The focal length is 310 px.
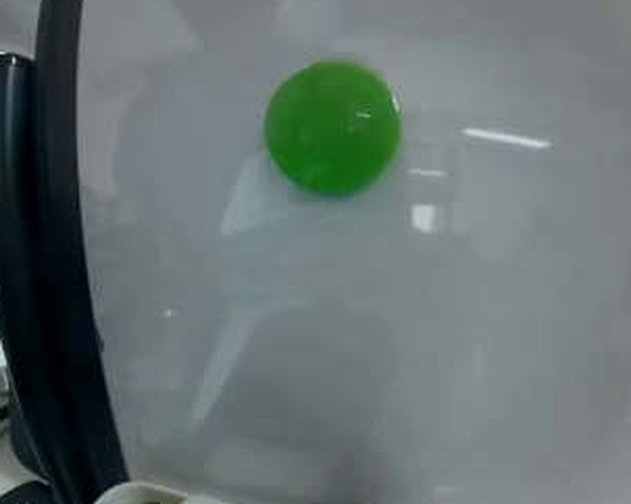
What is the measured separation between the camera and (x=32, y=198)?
3.15 inches

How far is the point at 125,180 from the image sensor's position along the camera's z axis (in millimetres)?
84

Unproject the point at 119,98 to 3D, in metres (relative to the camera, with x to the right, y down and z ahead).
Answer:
(-0.053, -0.048, 0.082)

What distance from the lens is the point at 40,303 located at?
0.08m

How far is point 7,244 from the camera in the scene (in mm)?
77

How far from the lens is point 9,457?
3.521 ft

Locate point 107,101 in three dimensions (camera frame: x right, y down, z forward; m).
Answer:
(-0.058, -0.049, 0.083)

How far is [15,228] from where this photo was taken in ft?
0.26

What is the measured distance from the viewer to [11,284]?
78mm

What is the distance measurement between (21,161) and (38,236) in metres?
0.03

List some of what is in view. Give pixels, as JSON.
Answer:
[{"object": "whiteboard", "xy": [569, 359]}]

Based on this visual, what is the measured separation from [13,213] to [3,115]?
37mm

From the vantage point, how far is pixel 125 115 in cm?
8.3
